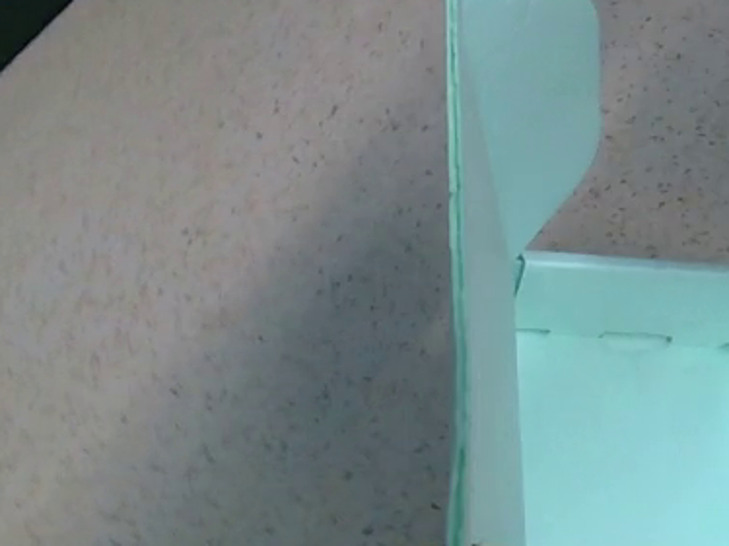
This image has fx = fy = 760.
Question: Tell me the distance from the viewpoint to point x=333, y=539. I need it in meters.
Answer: About 0.308 meters.

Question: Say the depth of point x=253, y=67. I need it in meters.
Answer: 0.493 meters from the camera.

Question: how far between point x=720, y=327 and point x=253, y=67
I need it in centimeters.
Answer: Approximately 34.1 centimeters.

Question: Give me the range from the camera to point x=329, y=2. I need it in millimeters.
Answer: Estimated at 501 millimeters.

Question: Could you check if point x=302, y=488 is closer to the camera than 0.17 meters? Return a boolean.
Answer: false

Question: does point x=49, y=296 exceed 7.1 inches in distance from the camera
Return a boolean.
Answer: true

